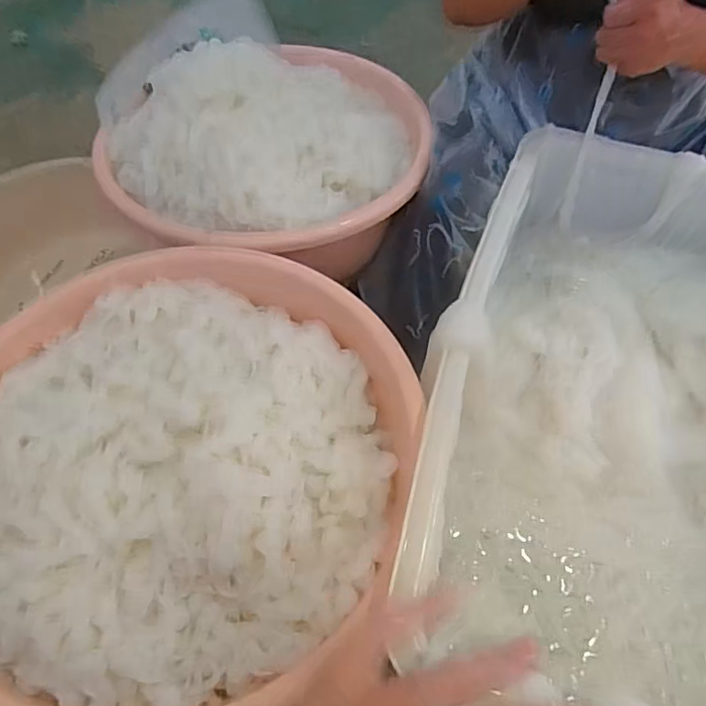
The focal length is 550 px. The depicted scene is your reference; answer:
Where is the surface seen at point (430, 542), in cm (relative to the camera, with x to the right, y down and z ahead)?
(6.0, 14.8, 43.3)

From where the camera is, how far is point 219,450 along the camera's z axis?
46.5 centimetres

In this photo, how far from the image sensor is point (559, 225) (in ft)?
2.563

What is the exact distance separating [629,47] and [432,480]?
50.7cm

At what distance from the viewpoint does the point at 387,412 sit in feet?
1.904

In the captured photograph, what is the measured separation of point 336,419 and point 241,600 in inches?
7.17

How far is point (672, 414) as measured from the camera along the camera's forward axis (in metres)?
0.607

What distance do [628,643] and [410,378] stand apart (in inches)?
11.85

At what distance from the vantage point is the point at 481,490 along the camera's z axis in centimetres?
55.6

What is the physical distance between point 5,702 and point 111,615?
8.8 centimetres

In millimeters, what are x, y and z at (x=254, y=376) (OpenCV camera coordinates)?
(-97, 23, 549)

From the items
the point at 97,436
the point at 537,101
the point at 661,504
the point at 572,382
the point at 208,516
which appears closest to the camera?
the point at 208,516

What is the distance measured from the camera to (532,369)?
64.0 centimetres

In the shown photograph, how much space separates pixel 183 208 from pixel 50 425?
30.2cm

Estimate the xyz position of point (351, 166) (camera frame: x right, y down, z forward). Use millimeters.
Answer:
(-2, -236, 705)

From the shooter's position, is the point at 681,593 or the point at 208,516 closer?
the point at 208,516

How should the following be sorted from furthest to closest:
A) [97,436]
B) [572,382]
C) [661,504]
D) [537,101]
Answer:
[537,101], [572,382], [661,504], [97,436]

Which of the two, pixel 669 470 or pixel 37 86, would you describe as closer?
pixel 669 470

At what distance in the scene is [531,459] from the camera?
56.7cm

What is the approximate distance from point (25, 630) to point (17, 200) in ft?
2.984

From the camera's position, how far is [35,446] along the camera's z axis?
0.479 metres

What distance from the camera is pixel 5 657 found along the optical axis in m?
0.410

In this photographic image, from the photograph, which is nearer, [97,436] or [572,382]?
[97,436]
